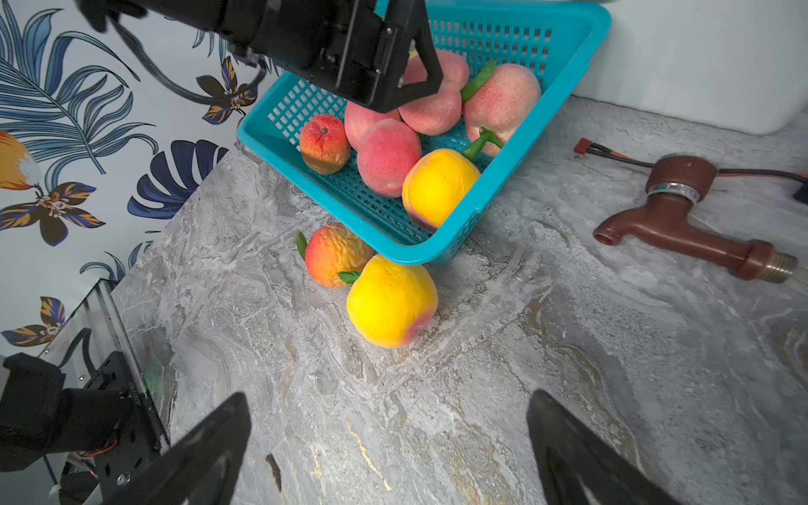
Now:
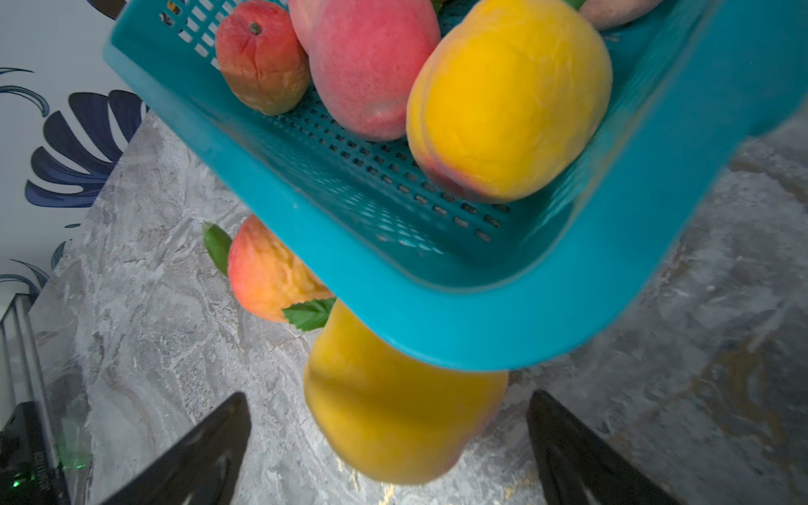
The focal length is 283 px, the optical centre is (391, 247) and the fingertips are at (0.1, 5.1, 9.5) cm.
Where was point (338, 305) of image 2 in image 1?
[371, 261]
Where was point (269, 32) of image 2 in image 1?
[332, 133]
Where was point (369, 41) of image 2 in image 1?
[388, 156]
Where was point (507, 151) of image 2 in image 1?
[440, 210]
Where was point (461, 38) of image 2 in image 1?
[425, 165]
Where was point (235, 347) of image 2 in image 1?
[289, 310]
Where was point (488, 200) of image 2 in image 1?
[433, 229]
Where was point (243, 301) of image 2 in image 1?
[314, 271]
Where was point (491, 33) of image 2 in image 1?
[435, 166]
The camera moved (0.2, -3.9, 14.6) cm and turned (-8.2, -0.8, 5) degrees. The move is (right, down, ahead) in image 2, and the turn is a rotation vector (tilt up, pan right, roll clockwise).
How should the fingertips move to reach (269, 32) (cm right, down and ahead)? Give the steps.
Match in image 1: (332, 133)
Lens distortion: small
Without the rotation = (332, 133) rotated by (8.2, 0.8, -5) degrees = (320, 89)
Parallax in y = 89 - 32 = 57 px
Pixels from centre = 89 - 247 = -158 px
Depth = (focal length * move down - pixels from centre * move ahead) / parallax = (283 * (-3.9) - (-158) * 14.6) / 57 = (-1103.7 - (-2306.8)) / 57 = 1203.1 / 57 = 21.1 cm
Right of the camera ≈ -9.2 cm
Down from the camera ≈ -15.0 cm
From the fingertips = (right, down, depth) - fingertips = (-9.2, -15.0, 21.1) - (0.1, 5.1, 9.5) = (-9.3, -20.1, 11.6) cm
Would closing now pinch that exact spot? no
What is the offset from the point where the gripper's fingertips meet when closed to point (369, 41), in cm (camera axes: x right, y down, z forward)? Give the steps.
Match in image 1: (388, 156)
Lens distortion: small
Without the rotation = (388, 156) rotated by (8.2, 0.8, -5) degrees = (382, 109)
Parallax in y = 109 - 41 = 68 px
Pixels from centre = 109 - 247 = -138 px
Depth = (focal length * move down - pixels from centre * move ahead) / parallax = (283 * (-3.9) - (-138) * 14.6) / 68 = (-1103.7 - (-2014.8)) / 68 = 911.1 / 68 = 13.4 cm
Right of the camera ≈ -1.0 cm
Down from the camera ≈ -9.1 cm
From the fingertips = (right, down, depth) - fingertips = (-1.0, -9.1, 13.4) - (0.1, 5.1, 9.5) = (-1.1, -14.2, 3.9) cm
Would closing now pinch that exact spot? no
